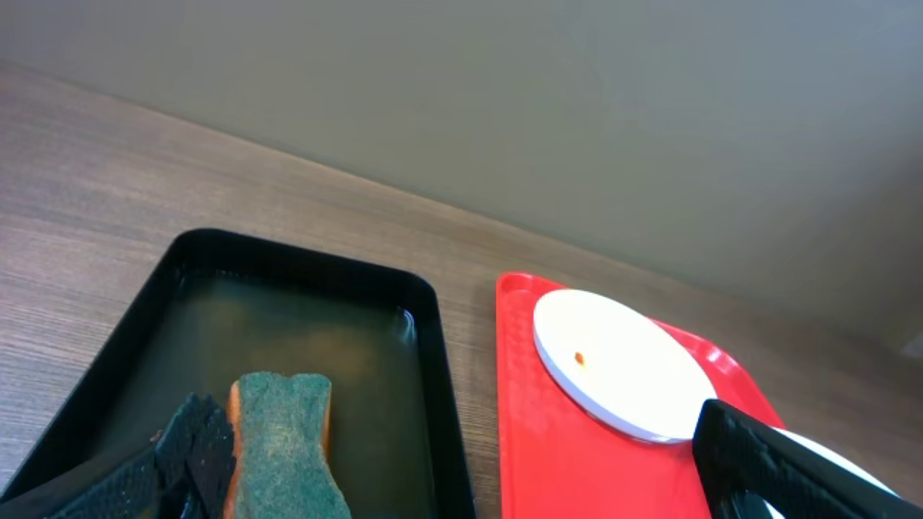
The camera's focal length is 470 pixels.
how much sideways and how much vertical for the gripper to target the sponge @ column 283, row 485
In metres, please.
0.081 to the left, 0.113 down

how much sideways and how much vertical for the gripper to target the red tray @ column 581, row 473
In metres, please.
0.083 to the right, 0.201 down

Which way is the black tray @ column 251, row 303, left or right of the gripper jaws?
left

How far ahead of your fingertips is the red tray @ column 581, row 473, counting only the way the gripper faces in metres? Leave out the unit.
0.154

What's the approach distance from the fingertips to the black tray @ column 251, row 303 in metres? Leave out the unit.
0.216

How far must I push the gripper forward so the fingertips line up with the sponge @ column 283, row 485 in metres? Leave out the unit.
0.074

